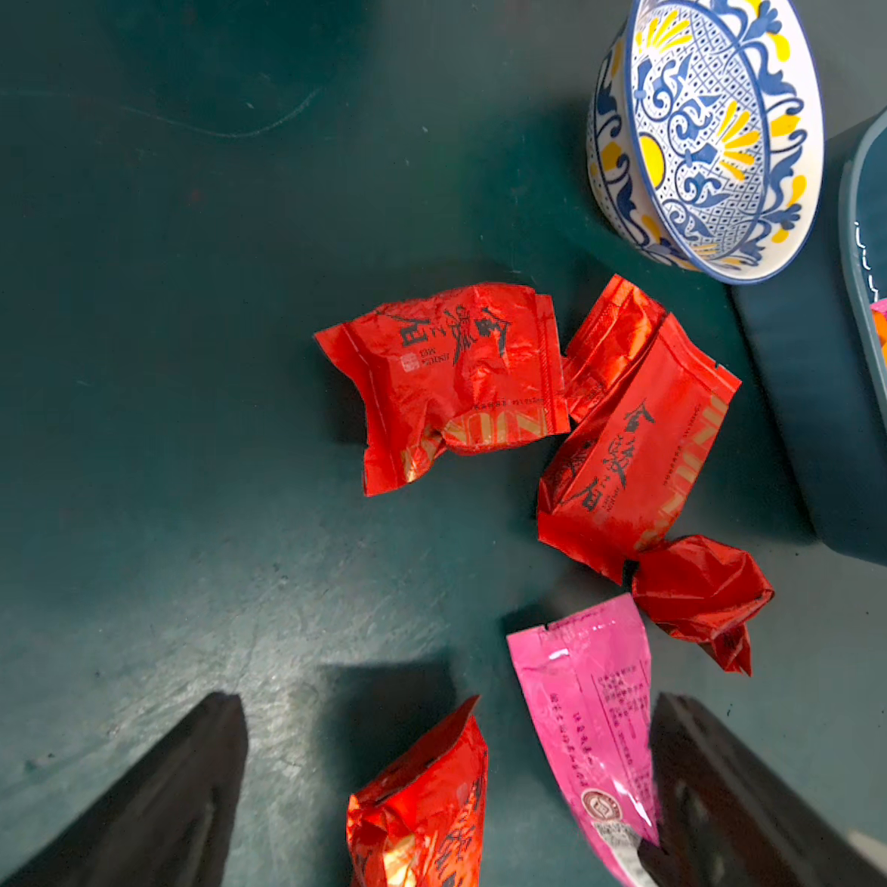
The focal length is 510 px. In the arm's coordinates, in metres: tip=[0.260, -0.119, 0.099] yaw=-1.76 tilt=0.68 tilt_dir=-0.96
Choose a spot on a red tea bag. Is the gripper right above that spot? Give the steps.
Red tea bag: at (450, 363)
Spot straight below the gripper: (323, 599)
Gap right in the image ≈ 0.035 m
Gap up in the image ≈ 0.074 m
Image right, in the arm's axes = (cos(yaw), sin(yaw)) = (cos(-1.76), sin(-1.76)) = (-0.188, -0.982)
Image up, in the arm's axes = (-sin(yaw), cos(yaw)) = (0.982, -0.188)
Move = gap right × image right + gap up × image up = 0.035 × (-0.188, -0.982) + 0.074 × (0.982, -0.188) = (0.066, -0.048) m
Target = tip + move = (0.260, -0.119) + (0.066, -0.048) = (0.326, -0.167) m
Length of the move = √(0.066² + (-0.048)²) = 0.082 m
Lined up (within 0.02 m)? 0.082 ≥ 0.02, so no
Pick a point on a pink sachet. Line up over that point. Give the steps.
Pink sachet: at (581, 659)
Spot straight below the gripper: (323, 599)
Gap right in the image ≈ 0.099 m
Gap up in the image ≈ -0.033 m
Image right, in the arm's axes = (cos(yaw), sin(yaw)) = (cos(-1.76), sin(-1.76)) = (-0.188, -0.982)
Image up, in the arm's axes = (-sin(yaw), cos(yaw)) = (0.982, -0.188)
Move = gap right × image right + gap up × image up = 0.099 × (-0.188, -0.982) + (-0.033) × (0.982, -0.188) = (-0.051, -0.091) m
Target = tip + move = (0.260, -0.119) + (-0.051, -0.091) = (0.209, -0.210) m
Length of the move = √((-0.051)² + (-0.091)²) = 0.104 m
Lined up to begin with (within 0.02 m)? 0.104 ≥ 0.02, so no
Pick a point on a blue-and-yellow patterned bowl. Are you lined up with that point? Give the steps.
Blue-and-yellow patterned bowl: at (707, 134)
Spot straight below the gripper: (323, 599)
Gap right in the image ≈ 0.174 m
Gap up in the image ≈ 0.184 m
Image right, in the arm's axes = (cos(yaw), sin(yaw)) = (cos(-1.76), sin(-1.76)) = (-0.188, -0.982)
Image up, in the arm's axes = (-sin(yaw), cos(yaw)) = (0.982, -0.188)
Move = gap right × image right + gap up × image up = 0.174 × (-0.188, -0.982) + 0.184 × (0.982, -0.188) = (0.148, -0.205) m
Target = tip + move = (0.260, -0.119) + (0.148, -0.205) = (0.408, -0.324) m
Length of the move = √(0.148² + (-0.205)²) = 0.253 m
Lined up (within 0.02 m)? 0.253 ≥ 0.02, so no
